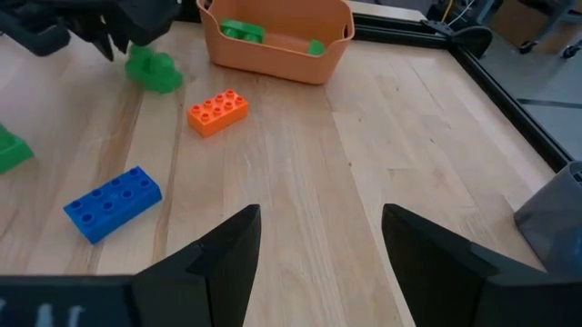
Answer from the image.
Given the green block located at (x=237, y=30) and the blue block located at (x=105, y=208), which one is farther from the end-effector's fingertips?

The green block.

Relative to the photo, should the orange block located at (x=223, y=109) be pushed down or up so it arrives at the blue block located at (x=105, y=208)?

Down.

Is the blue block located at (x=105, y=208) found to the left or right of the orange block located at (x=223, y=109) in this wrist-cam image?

Left.

